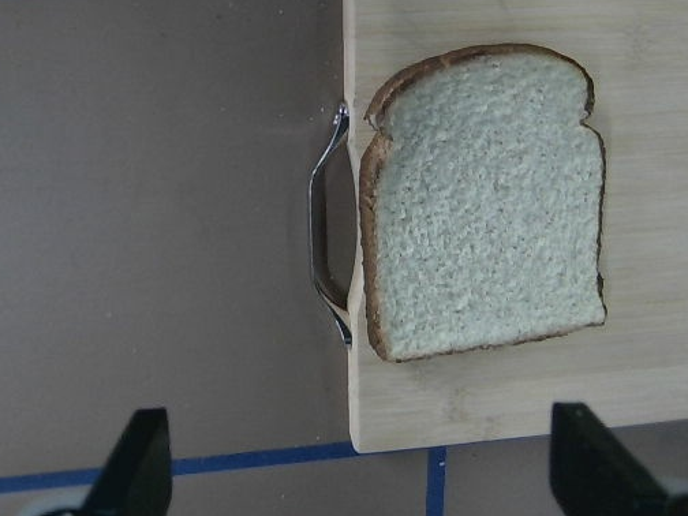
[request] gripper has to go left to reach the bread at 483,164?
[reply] No.
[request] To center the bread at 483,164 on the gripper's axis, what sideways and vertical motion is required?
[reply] Right: 61 mm, then up: 57 mm.
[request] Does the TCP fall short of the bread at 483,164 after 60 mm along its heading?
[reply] Yes.
